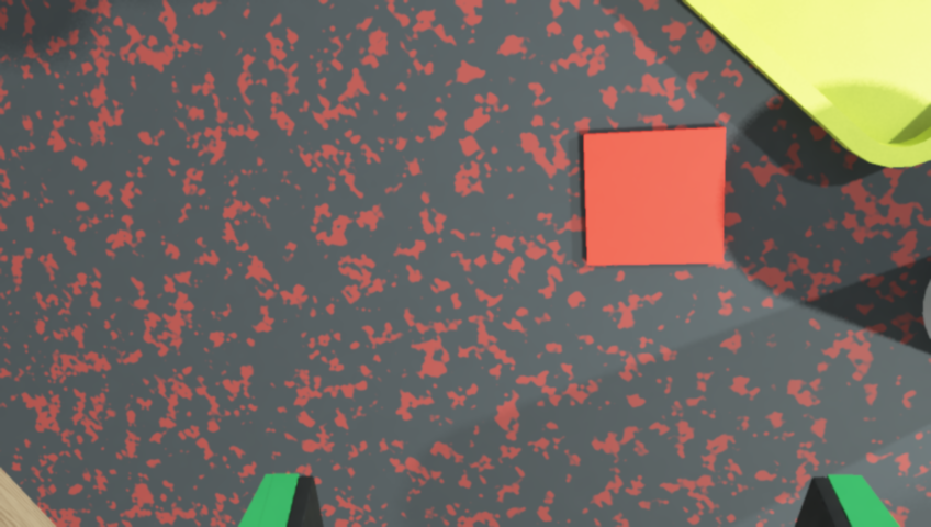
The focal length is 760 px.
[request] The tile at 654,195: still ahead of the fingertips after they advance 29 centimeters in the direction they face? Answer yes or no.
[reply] No
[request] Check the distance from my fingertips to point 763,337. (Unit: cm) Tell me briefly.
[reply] Something like 23.7 centimeters.
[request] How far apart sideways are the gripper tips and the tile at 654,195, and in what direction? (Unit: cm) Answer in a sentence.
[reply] It's 5.9 centimeters right.
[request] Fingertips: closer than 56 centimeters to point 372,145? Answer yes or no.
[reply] Yes
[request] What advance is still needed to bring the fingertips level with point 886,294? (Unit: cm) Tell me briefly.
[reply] 17.5 centimeters more.
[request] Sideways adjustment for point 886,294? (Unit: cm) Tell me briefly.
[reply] Close to 14.9 centimeters right.
